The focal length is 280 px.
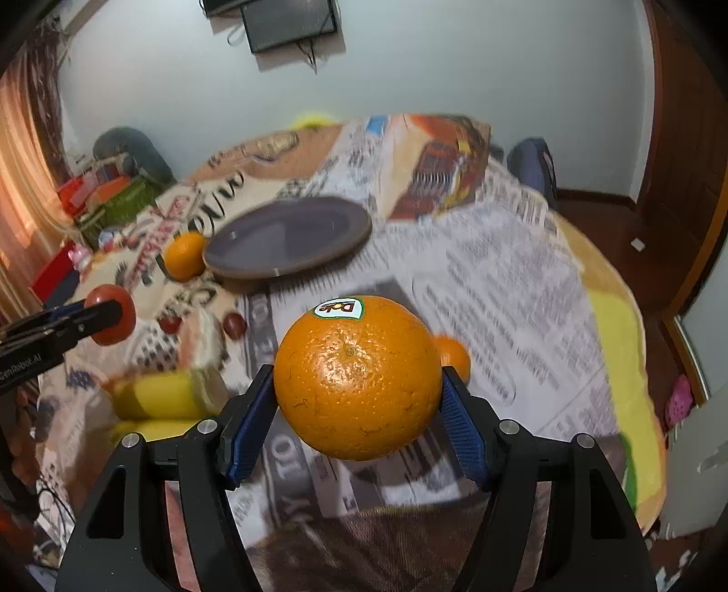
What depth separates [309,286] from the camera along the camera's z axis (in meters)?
0.252

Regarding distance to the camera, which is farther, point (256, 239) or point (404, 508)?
point (256, 239)

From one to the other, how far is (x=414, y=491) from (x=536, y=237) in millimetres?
264

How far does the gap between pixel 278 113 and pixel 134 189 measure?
2.986ft

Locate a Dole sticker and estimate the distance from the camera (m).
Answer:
(339, 308), 0.102 m

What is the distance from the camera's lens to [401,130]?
47.0 centimetres

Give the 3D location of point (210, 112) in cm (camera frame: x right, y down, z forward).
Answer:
(-74.6, -97.4, 106.3)

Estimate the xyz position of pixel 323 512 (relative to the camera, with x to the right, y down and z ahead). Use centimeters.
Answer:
(-1.8, 11.6, 12.2)

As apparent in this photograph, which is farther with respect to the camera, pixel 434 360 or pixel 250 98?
pixel 250 98

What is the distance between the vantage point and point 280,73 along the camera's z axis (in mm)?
956

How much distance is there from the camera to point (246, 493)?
0.427 feet

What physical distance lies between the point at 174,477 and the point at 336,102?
1.417 m

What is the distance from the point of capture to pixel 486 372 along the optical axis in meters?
0.169

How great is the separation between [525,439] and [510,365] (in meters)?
0.118

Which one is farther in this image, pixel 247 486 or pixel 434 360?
pixel 247 486

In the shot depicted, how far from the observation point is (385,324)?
0.095 metres

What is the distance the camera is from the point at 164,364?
0.698ft

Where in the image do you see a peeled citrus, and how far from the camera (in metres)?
(205, 333), 0.206 metres

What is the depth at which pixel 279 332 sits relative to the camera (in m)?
0.220
